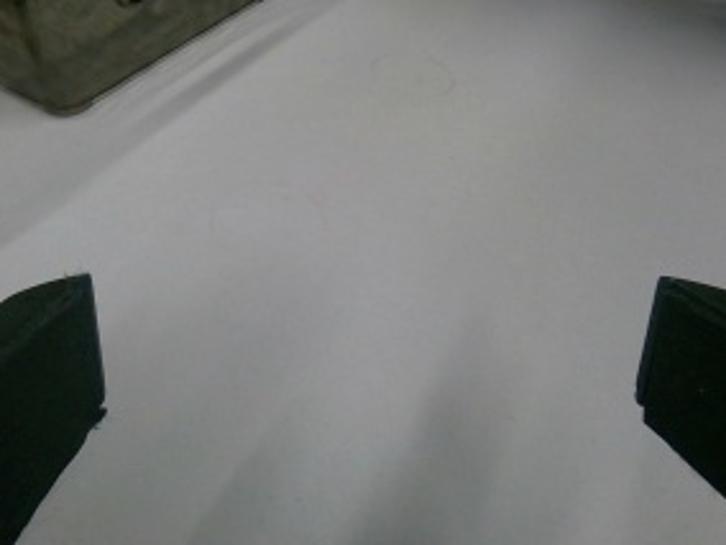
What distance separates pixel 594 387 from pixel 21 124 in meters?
0.22

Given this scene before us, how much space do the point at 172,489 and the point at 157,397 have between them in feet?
0.08

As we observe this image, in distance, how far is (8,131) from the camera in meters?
0.20

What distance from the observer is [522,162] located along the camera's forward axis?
235mm

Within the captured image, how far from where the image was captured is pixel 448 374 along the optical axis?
0.16m

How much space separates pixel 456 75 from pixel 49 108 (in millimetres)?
182

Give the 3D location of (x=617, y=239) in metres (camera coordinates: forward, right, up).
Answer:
(0.214, 0.094, 0.013)

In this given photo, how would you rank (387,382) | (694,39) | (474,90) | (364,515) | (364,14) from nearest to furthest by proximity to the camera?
(364,515)
(387,382)
(474,90)
(364,14)
(694,39)

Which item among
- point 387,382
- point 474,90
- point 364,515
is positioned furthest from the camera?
point 474,90

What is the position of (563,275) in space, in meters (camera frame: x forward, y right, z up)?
(0.197, 0.069, -0.001)

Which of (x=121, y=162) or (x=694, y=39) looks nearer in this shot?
(x=121, y=162)

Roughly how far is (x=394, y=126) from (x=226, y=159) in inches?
2.93

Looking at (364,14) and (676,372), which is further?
(364,14)

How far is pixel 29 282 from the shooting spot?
15.7cm

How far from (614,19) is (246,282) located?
0.975 ft

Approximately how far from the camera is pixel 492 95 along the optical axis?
0.865ft

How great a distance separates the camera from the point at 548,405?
163 mm

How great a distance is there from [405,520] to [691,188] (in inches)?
7.55

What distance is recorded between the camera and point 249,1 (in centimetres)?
27.8

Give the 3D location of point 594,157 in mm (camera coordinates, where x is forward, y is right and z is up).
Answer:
(245, 99, 50)

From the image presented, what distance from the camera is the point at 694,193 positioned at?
0.790 feet

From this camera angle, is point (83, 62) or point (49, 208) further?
point (83, 62)

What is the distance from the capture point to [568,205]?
0.728 feet
